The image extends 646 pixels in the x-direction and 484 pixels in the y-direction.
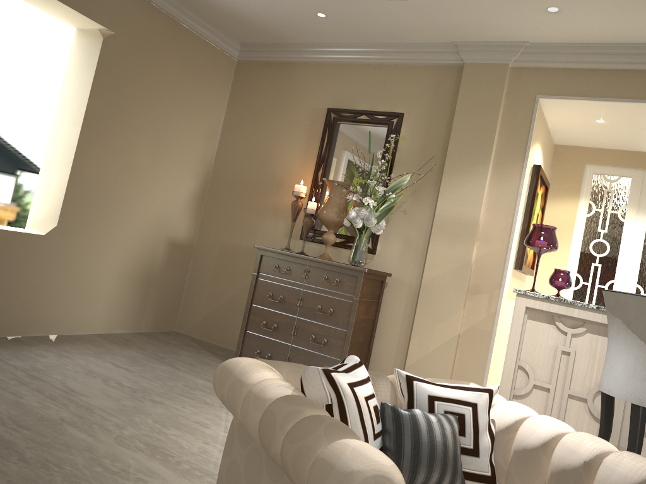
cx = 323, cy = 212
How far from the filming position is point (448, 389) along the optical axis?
1436mm

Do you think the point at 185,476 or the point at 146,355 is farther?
the point at 146,355

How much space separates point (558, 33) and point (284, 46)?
203 cm

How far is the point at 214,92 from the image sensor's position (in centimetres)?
445

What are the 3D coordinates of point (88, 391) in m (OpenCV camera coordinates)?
(-1.08, 0.83, 2.58)

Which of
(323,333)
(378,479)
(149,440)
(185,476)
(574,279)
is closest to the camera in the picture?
(378,479)

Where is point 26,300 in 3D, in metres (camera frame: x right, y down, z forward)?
(-1.75, 0.52, 3.29)

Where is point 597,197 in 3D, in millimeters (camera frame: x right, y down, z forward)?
(2078, -110, 4226)

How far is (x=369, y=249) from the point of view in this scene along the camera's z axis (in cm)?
378

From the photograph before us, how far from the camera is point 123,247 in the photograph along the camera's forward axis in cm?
387

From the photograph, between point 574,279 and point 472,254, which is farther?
point 574,279

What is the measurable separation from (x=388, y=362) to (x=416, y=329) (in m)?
0.30

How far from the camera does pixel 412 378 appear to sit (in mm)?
1462

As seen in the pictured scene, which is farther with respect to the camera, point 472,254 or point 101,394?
point 472,254

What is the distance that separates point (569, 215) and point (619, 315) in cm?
223

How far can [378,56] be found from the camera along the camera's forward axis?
3.98 metres

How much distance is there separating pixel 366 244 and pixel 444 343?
30.4 inches

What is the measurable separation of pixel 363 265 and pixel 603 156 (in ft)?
7.15

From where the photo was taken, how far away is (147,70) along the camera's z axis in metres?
3.83

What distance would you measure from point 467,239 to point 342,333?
3.18ft

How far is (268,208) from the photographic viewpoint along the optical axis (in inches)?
167

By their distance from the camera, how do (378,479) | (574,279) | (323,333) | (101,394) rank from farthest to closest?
(574,279)
(323,333)
(101,394)
(378,479)

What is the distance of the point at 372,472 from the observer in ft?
2.74
